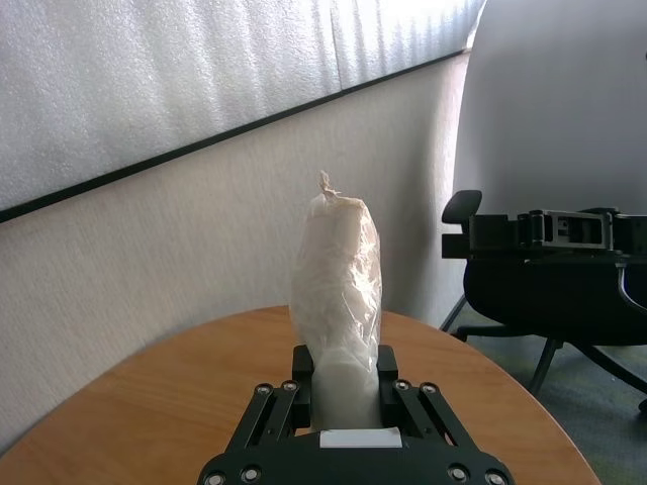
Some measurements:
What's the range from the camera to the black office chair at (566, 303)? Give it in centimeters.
94.0 centimeters
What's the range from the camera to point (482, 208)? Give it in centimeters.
131.3 centimeters
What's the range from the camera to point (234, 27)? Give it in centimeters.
57.3 centimeters
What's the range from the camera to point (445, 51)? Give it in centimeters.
111.8 centimeters
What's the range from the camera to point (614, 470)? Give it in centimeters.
106.3 centimeters
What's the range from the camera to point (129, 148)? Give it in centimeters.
49.1 centimeters
